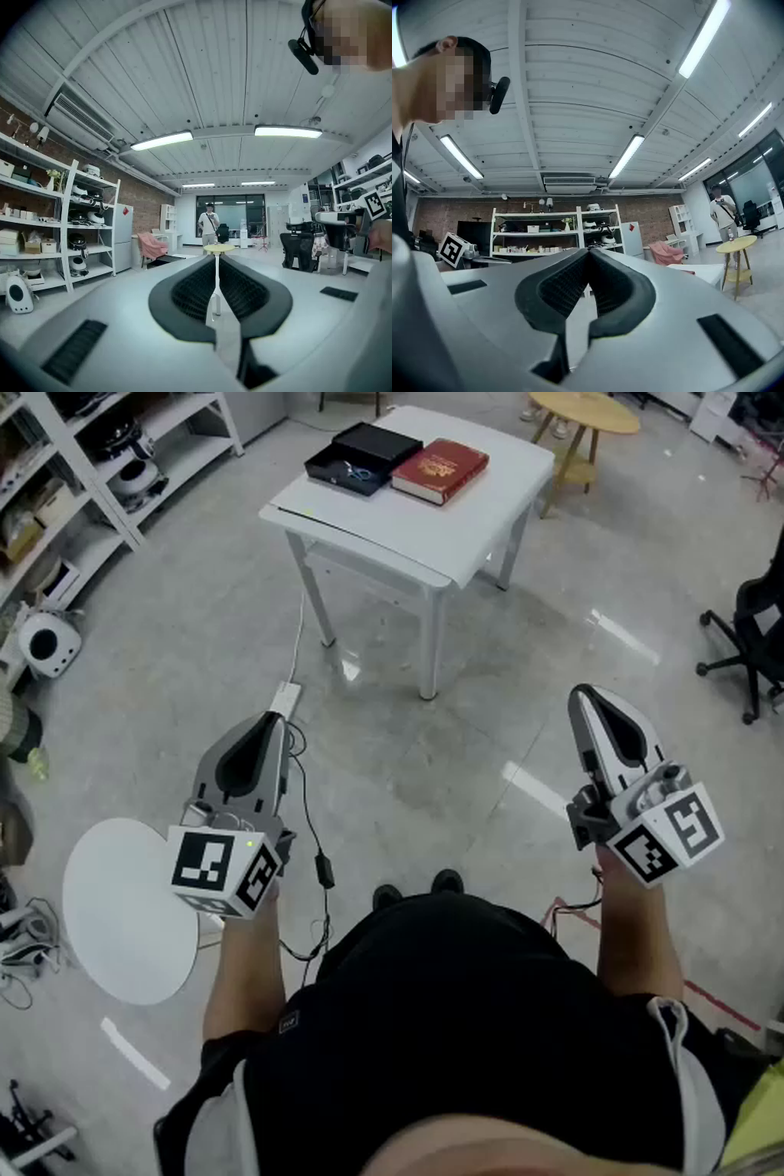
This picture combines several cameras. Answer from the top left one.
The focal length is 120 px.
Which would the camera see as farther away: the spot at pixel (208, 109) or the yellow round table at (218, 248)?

Between the yellow round table at (218, 248) and the spot at pixel (208, 109), the one that lies farther from the camera is the yellow round table at (218, 248).

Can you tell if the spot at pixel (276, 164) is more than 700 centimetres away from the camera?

no

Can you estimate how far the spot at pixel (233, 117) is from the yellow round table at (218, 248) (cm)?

In the real scene, the yellow round table at (218, 248) and the spot at pixel (233, 117) are separated by 238.2 centimetres, point to point.

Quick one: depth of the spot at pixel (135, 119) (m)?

From the lens, the spot at pixel (135, 119) is about 1.893 metres away.

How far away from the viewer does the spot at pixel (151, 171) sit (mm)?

The spot at pixel (151, 171) appears at a camera distance of 4217 millimetres.

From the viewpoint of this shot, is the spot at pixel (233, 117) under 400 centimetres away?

yes

